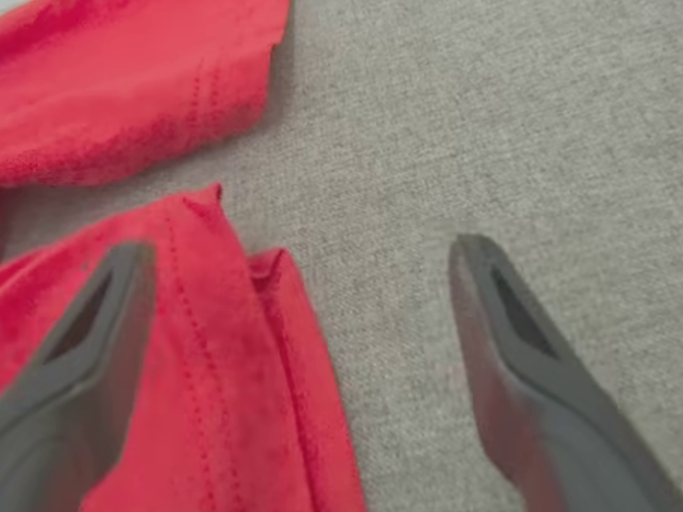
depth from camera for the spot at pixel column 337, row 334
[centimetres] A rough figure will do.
15
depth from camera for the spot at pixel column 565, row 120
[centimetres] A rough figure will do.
17
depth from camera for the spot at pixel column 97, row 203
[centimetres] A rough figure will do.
19
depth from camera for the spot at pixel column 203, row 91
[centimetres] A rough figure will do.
19
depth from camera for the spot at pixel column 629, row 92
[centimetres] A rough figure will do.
17
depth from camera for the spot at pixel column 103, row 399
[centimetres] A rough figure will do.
8
